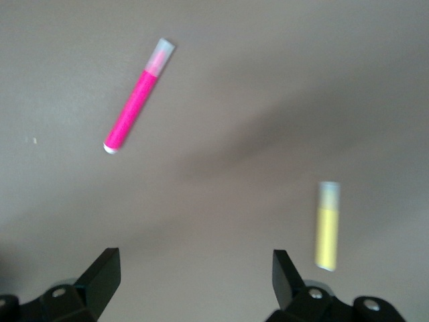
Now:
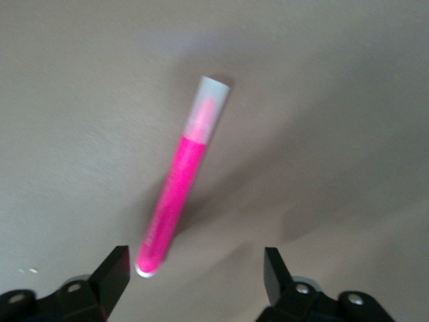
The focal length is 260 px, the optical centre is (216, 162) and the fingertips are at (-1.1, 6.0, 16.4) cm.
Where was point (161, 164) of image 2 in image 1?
[129, 84]
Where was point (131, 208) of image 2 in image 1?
[106, 109]
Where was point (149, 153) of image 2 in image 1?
[123, 77]
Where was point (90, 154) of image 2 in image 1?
[85, 70]
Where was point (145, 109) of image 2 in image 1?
[124, 49]
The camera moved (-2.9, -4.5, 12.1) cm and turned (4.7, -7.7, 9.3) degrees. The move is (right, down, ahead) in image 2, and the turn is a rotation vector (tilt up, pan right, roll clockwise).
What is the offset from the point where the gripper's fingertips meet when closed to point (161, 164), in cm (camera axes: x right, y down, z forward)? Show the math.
Match in image 1: (129, 84)
Lens distortion: small
Without the rotation = (129, 84) rotated by (-4.7, 7.7, -9.3) degrees = (158, 120)
Shift in y = 120 - 164 = -44 px
Pixels from centre = 120 - 162 = -42 px
Depth = (focal length * move down - pixels from centre * move ahead) / shift = (260 * (-4.5) - (-42) * 12.1) / (-44) = (-1170 - (-508.2)) / (-44) = -661.8 / (-44) = 15.0 cm
Right of the camera = (x - centre x) * depth / focal length = (161 - 216) * 15.0 / 260 = -3.2 cm
Down from the camera = (y - centre y) * depth / focal length = (164 - 162) * 15.0 / 260 = 0.1 cm
From the fingertips = (right, down, depth) - fingertips = (-3.2, 0.1, 15.0) - (-1.1, 6.0, 16.4) = (-2.1, -5.9, -1.4) cm
Would the fingertips close on that exact spot? no
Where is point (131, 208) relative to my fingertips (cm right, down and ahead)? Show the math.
Match in image 1: (106, 109)
Lens distortion: small
Without the rotation = (106, 109) rotated by (-4.7, 7.7, -9.3) degrees = (141, 147)
Shift in y = 147 - 208 = -61 px
Pixels from centre = 147 - 162 = -15 px
Depth = (focal length * move down - pixels from centre * move ahead) / shift = (260 * (-4.5) - (-15) * 12.1) / (-61) = (-1170 - (-181.5)) / (-61) = -988.5 / (-61) = 16.2 cm
Right of the camera = (x - centre x) * depth / focal length = (131 - 216) * 16.2 / 260 = -5.3 cm
Down from the camera = (y - centre y) * depth / focal length = (208 - 162) * 16.2 / 260 = 2.9 cm
From the fingertips = (right, down, depth) - fingertips = (-5.3, 2.9, 16.2) - (-1.1, 6.0, 16.4) = (-4.2, -3.1, -0.2) cm
Would the fingertips close on that exact spot? no
